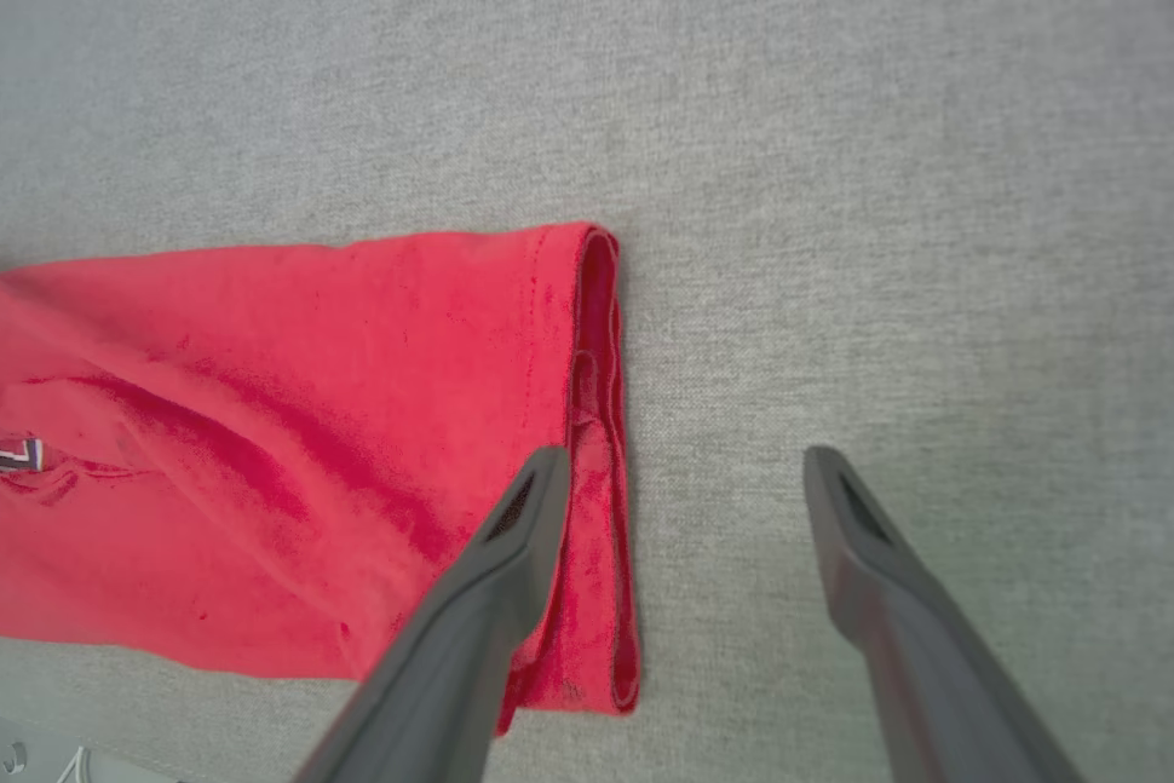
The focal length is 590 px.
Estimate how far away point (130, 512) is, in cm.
20.2
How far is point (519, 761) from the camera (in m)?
0.158
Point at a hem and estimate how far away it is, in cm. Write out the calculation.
Pixel: (597, 363)
Edge pixels: (568, 710), (596, 226)
Span in pixels = sqrt((596 - 568)**2 + (710 - 226)**2) = 485 px
Actual span ~ 11.9 cm
Distance = focal length * actual span / span in pixels = 590 * 11.9 / 485 = 14.5 cm
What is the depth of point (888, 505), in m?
0.133
